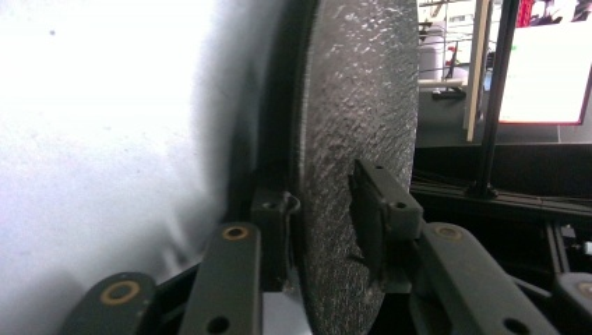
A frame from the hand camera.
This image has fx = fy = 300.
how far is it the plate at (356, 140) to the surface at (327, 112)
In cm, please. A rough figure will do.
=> It comes to 7 centimeters.
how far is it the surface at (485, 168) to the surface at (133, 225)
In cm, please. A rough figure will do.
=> It comes to 144 centimeters.
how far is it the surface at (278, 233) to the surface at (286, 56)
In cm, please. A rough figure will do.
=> It comes to 6 centimeters.
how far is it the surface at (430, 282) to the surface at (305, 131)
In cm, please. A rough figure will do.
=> It comes to 4 centimeters.
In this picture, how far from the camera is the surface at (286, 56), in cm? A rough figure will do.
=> 10 centimeters.
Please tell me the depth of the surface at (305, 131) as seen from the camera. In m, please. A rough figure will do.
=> 0.06 meters or so.
